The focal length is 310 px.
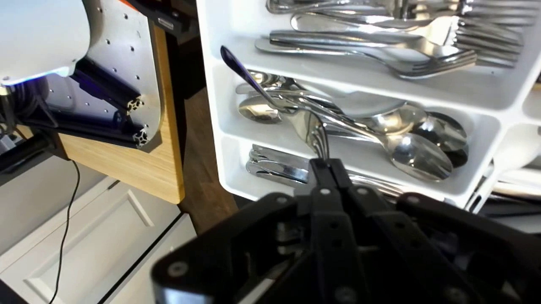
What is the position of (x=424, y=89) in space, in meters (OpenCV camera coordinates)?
(0.132, -0.055, 0.270)

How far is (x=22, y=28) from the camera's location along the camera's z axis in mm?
327

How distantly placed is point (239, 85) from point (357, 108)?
0.475 feet

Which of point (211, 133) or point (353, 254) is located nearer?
point (353, 254)

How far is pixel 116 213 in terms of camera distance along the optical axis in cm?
173.3

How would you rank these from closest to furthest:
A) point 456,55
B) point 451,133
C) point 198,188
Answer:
point 456,55 → point 451,133 → point 198,188

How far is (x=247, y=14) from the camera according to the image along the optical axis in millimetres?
323

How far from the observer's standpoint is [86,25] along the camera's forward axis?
379 millimetres

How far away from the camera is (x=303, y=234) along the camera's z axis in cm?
12.2

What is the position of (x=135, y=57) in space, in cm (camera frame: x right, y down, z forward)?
(-18.2, -12.6, 40.9)

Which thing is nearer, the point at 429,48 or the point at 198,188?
the point at 429,48

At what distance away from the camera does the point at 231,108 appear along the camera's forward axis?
384 mm

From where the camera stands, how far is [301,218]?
12.1 cm

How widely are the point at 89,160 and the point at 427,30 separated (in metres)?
0.631

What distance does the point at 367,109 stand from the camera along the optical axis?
31.4cm

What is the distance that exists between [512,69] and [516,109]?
0.033 m

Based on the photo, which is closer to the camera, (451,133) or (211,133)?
(451,133)

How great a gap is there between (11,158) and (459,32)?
739 mm

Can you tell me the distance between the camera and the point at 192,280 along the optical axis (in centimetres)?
8.2

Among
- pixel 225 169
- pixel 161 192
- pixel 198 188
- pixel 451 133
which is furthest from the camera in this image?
pixel 198 188

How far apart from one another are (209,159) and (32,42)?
1.386 metres

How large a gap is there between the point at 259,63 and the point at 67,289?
5.627 ft

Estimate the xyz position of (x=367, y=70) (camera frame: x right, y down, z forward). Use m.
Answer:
(0.090, -0.078, 0.294)
